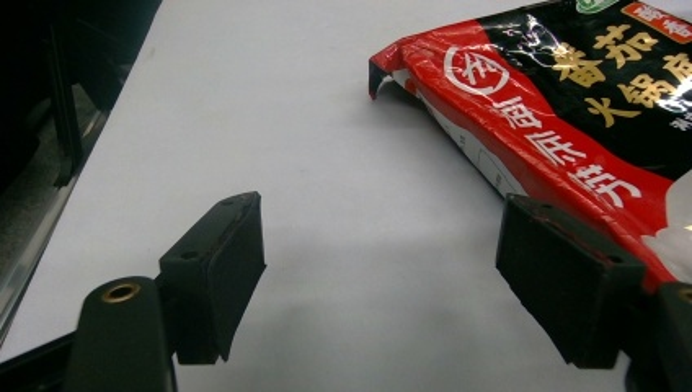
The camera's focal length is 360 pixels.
From the camera, how far is the red packet located at [563, 105]? Somewhere near 14.0 cm.
What's the z-distance of pixel [108, 219] from the camera? It's 14.2 cm away.
Looking at this photo, what's the depth of pixel [17, 206]? Roughly 91.7 cm.
